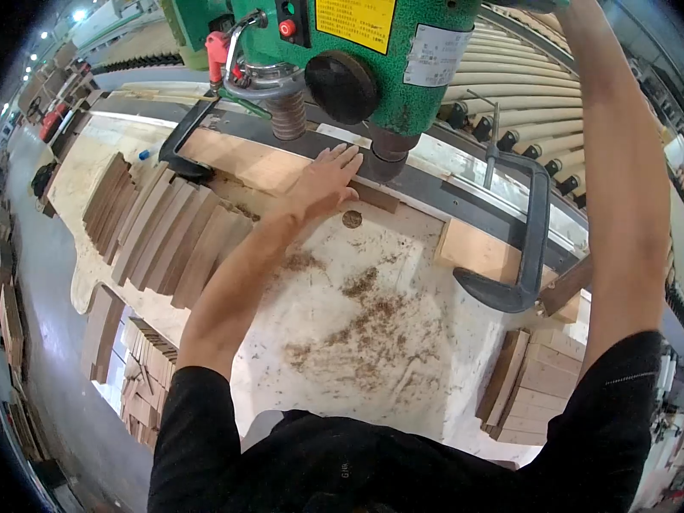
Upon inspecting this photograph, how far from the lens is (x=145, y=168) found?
50.0cm

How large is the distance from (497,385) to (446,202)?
34.2 centimetres

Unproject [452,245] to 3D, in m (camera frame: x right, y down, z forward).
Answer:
(0.184, -0.019, 0.413)

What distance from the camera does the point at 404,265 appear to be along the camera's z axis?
1.458 ft

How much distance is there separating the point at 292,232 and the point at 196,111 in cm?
44.5

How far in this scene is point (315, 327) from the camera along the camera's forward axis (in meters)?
0.421

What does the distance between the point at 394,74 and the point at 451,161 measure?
1.332 feet

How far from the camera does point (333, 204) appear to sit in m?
0.396

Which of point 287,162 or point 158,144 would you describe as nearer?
point 287,162

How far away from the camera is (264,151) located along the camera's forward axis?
46.9 cm

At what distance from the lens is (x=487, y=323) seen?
0.417 m

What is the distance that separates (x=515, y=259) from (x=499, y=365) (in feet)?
0.657

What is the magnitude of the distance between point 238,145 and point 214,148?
0.188ft

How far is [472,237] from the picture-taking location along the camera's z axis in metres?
0.416

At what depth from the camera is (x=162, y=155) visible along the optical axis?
0.457 m

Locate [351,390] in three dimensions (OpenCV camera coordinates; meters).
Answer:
(0.012, 0.221, 0.395)

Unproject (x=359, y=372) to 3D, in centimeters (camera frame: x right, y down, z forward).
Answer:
(2.6, 19.0, 40.0)

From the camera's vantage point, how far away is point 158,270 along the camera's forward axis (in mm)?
321

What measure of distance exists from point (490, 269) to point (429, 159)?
0.269 m
